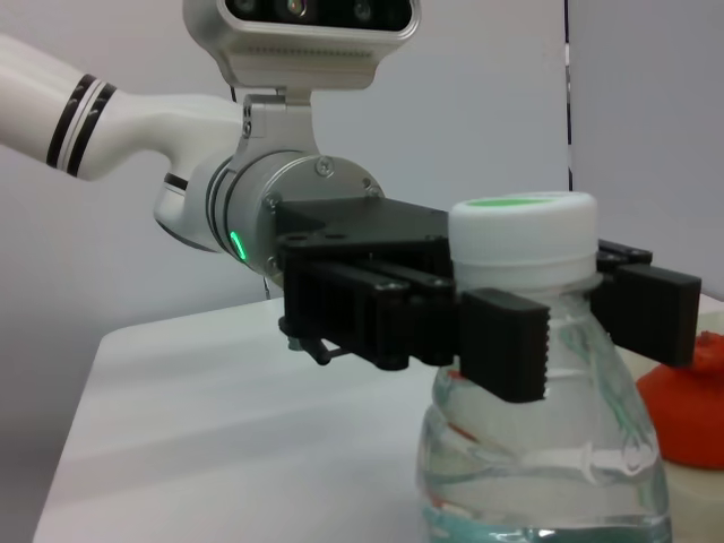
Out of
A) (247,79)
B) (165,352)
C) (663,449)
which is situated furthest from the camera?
(165,352)

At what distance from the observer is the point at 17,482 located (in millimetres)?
839

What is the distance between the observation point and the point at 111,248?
79.0 cm

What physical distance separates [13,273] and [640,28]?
72.6cm

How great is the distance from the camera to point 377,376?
0.593 m

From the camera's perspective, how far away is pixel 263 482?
457 mm

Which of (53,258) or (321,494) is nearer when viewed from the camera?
(321,494)

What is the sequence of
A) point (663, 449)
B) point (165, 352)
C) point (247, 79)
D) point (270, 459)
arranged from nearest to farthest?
point (247, 79), point (663, 449), point (270, 459), point (165, 352)

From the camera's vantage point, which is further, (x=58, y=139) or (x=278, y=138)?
(x=58, y=139)

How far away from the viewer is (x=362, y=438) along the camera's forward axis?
19.53 inches

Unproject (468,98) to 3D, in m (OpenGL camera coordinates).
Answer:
(0.121, 0.213, -0.839)

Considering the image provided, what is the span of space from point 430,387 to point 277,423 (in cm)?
12.7

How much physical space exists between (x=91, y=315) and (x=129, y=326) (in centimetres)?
4.4

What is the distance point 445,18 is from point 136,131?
52.9 cm

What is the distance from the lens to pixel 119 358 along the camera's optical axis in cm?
70.2

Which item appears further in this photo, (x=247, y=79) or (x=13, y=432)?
(x=13, y=432)

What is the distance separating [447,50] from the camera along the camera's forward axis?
0.819 meters

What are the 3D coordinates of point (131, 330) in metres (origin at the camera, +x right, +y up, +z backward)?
(-0.269, -0.065, -0.779)

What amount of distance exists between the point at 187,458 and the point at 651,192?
0.548 m

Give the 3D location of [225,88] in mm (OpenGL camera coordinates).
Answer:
(-163, 210, -782)

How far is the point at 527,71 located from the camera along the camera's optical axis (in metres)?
0.844

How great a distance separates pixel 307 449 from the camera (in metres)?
0.491

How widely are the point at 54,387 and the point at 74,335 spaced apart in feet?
0.228
